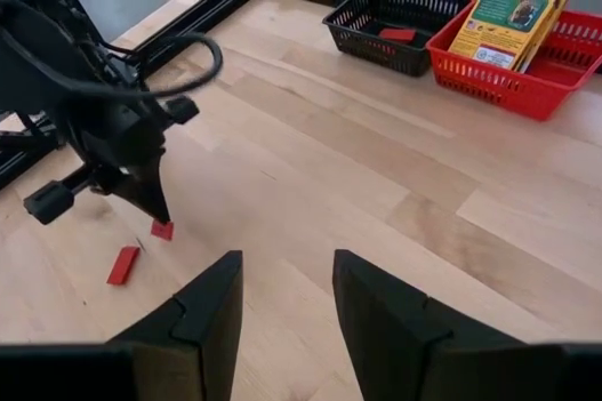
fingers to the red tray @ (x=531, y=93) forward along the approach axis: 292 mm
Tool tip up/down in camera frame to the red tray: up
the red tray L/R of the jaws: right
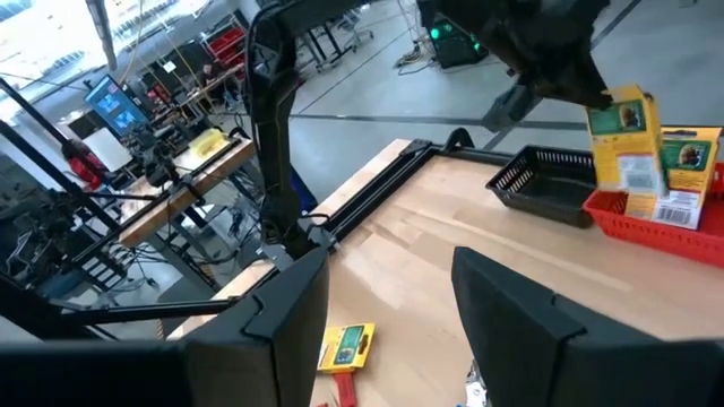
fingers to the box @ (x=625, y=126) forward along the approach axis: 289 mm
the red tray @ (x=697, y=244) L/R of the jaws: right
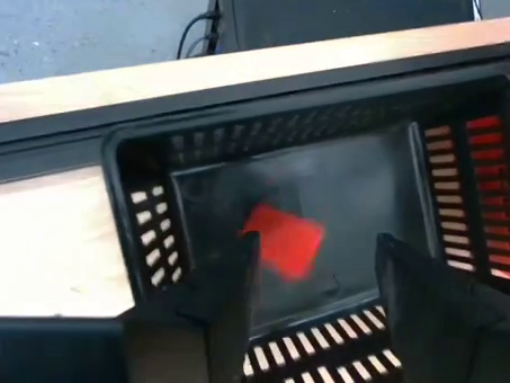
fingers to the black bin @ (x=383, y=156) forward along the approach axis: 84 mm
the black bin L/R of the jaws: right
